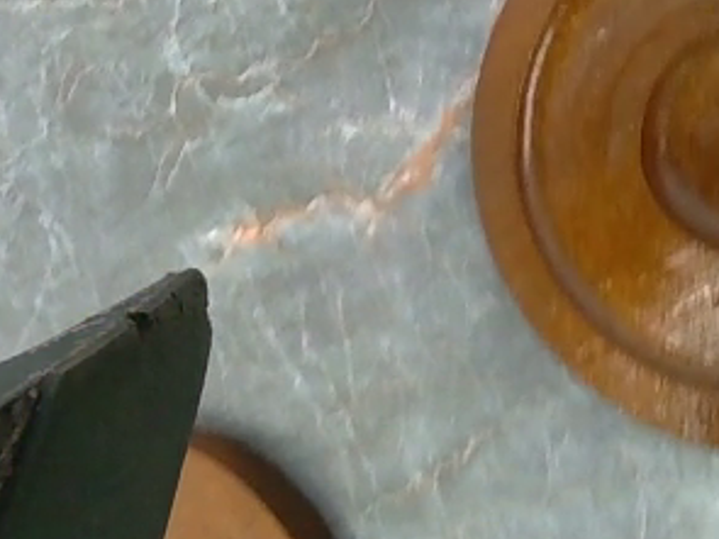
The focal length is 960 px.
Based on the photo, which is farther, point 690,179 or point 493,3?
point 493,3

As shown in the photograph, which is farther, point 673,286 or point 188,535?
point 188,535

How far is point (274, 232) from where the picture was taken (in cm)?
23.7

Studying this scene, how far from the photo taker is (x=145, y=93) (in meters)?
0.258

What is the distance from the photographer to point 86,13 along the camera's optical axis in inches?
10.57

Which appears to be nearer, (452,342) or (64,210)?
(452,342)

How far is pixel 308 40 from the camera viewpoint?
0.224 metres

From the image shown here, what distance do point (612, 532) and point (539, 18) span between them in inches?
4.09

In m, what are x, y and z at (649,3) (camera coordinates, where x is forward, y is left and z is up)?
(0.165, -0.053, 0.048)

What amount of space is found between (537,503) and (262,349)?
0.260 ft

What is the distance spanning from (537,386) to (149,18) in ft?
0.458

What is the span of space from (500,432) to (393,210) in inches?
2.12

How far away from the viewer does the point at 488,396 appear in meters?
0.207

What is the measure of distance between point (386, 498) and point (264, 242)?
2.65 inches

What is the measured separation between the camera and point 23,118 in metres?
0.289

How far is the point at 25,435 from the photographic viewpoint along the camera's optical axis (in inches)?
3.92

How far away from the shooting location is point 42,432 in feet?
0.338

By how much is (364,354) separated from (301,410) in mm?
25

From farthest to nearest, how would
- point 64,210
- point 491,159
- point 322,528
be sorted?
point 64,210 > point 322,528 > point 491,159

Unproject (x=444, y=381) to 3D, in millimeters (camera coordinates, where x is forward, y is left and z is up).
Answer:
(213, -19, -24)

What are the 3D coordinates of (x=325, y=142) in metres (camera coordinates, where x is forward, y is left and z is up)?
(0.225, 0.008, 0.030)

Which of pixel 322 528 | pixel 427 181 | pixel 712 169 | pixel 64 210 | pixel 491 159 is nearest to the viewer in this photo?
pixel 712 169

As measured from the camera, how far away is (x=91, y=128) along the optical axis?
0.272 m
